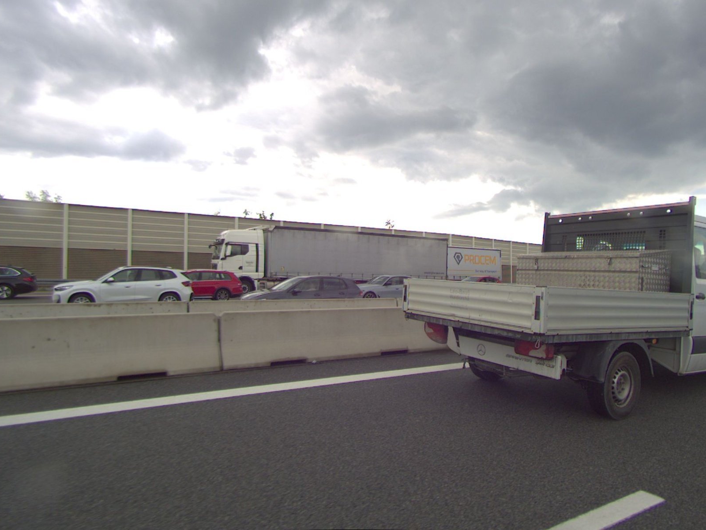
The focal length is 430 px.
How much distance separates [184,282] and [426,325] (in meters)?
14.6

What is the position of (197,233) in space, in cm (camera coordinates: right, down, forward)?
(-1258, -242, 3547)

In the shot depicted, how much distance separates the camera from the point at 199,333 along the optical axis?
6233 millimetres

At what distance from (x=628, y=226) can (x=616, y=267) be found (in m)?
0.52

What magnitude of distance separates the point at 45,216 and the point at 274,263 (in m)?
17.8

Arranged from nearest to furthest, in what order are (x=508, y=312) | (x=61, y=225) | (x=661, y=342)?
(x=508, y=312) < (x=661, y=342) < (x=61, y=225)

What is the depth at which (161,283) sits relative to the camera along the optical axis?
15665 mm

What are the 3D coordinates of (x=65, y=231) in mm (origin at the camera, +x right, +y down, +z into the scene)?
(-20379, -2302, 31049)

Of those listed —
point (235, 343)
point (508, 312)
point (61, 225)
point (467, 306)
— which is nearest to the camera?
point (467, 306)

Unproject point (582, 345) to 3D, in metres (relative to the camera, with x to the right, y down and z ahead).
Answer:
(2.36, 0.79, 4.44)

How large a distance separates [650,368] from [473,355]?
2875mm

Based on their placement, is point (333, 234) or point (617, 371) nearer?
point (617, 371)

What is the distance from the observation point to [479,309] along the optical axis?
346 centimetres

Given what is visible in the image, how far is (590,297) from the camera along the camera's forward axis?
4.19 metres

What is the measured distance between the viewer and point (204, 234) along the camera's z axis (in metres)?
35.7

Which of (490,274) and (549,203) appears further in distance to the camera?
(549,203)

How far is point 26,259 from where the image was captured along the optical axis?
97.9 feet

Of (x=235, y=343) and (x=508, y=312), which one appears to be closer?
(x=508, y=312)

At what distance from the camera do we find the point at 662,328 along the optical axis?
4986 mm

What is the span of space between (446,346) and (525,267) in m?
1.34

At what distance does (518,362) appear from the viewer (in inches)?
153

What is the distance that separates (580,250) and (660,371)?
201 centimetres

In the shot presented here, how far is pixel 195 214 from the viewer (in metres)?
35.4
